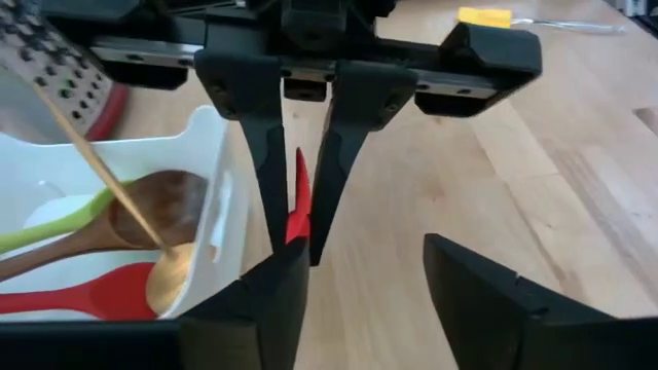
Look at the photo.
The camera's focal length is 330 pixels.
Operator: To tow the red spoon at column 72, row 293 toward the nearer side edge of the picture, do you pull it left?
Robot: yes
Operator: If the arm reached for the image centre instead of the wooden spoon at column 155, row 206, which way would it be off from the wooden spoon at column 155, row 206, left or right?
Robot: right
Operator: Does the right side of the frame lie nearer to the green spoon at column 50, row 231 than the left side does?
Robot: no
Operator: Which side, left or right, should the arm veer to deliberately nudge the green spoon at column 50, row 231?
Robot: left
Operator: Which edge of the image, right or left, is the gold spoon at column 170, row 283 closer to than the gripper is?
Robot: left
